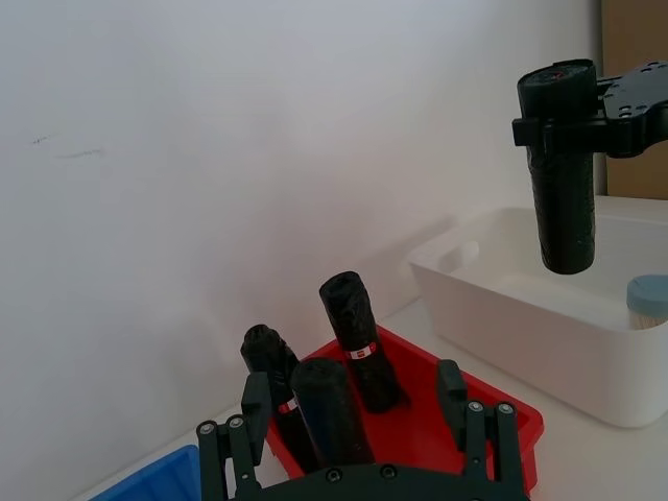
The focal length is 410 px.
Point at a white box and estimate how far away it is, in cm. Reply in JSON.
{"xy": [553, 329], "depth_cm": 35.8}
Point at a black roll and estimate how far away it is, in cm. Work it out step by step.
Location: (320, 386)
Edge pixels: (306, 422), (356, 405)
Size in the image = √((356 − 306)² + (422 − 405)²) = 53 px
Real size ≈ 3.7 cm
Distance from the camera = focal length × real size ÷ size in the image = 410 × 3.7 ÷ 53 = 28.6 cm
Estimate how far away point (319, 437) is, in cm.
28.6
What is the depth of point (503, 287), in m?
0.61
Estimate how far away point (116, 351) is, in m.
0.46
